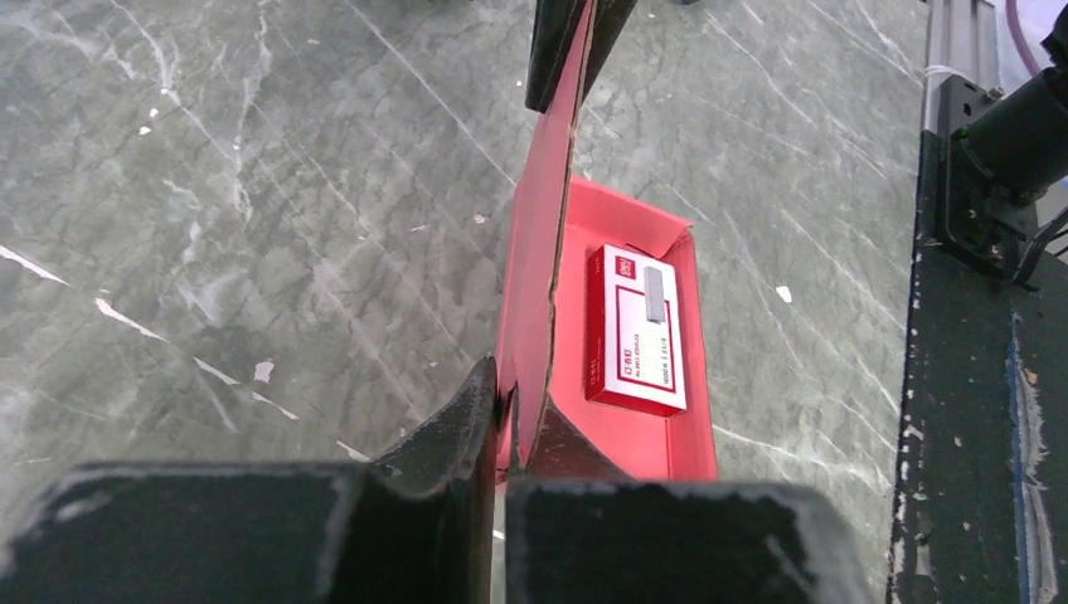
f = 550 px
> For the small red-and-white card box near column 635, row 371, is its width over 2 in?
no
